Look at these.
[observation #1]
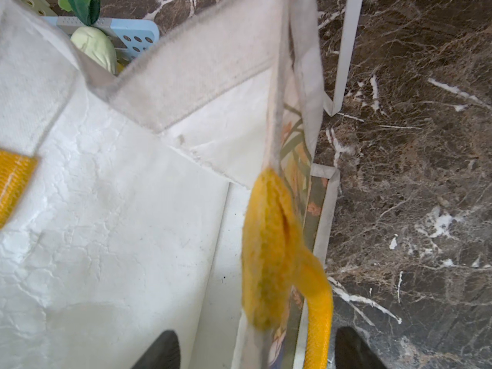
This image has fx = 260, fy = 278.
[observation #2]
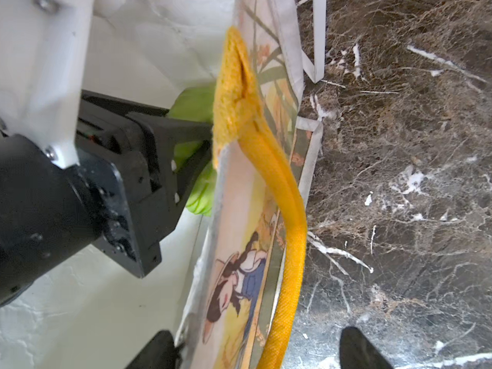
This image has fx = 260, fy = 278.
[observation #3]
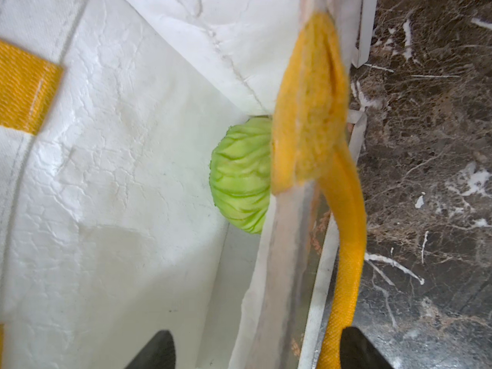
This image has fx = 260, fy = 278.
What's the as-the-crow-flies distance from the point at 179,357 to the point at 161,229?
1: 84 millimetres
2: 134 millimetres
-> 2
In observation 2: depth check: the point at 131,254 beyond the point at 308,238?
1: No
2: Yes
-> 1
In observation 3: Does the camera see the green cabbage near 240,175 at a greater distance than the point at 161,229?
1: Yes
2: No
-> 2
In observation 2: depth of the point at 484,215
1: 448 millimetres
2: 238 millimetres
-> 2
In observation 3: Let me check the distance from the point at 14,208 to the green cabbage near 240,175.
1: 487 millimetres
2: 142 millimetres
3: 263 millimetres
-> 2
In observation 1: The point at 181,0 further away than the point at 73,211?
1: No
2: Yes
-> 2
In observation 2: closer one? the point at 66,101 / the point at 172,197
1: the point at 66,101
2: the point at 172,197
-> 1
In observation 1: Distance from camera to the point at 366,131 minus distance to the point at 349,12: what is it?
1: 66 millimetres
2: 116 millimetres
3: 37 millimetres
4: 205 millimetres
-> 2
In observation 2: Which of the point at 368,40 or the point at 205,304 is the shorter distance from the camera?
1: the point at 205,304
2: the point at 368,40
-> 1
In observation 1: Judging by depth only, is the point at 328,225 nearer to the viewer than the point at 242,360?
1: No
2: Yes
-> 1
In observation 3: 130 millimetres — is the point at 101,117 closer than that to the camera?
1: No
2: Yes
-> 1
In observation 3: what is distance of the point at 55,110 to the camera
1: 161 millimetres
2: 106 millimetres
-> 1
